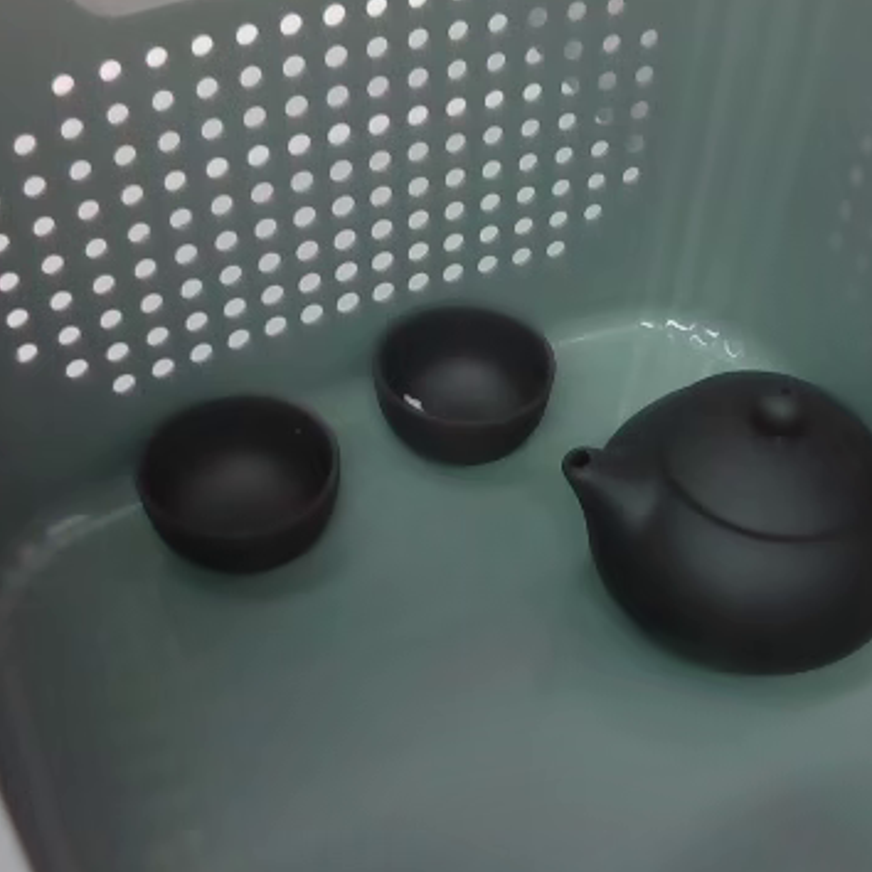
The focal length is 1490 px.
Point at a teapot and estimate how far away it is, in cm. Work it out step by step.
Position in the image: (767, 550)
Endpoints: (712, 378), (868, 638)
Apparent size = sqrt((868 - 712)^2 + (638 - 378)^2) = 303 px
True size ≈ 7.4 cm
Distance = focal length * true size / apparent size = 1490 * 7.4 / 303 = 36.4 cm
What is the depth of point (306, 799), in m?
0.341
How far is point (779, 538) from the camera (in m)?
0.349
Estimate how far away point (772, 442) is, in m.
0.354
